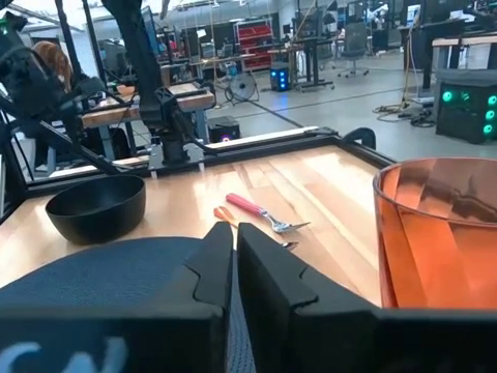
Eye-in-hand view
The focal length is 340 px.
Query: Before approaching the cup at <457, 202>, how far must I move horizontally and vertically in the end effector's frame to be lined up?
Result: The sideways and vertical offset from the gripper's axis to the cup at <457, 202> is 15.3 centimetres to the right and 3.0 centimetres down.
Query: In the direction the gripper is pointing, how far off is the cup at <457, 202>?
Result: In the pointing direction, the distance still to close between the jaws and the cup at <457, 202> is 10.1 centimetres.
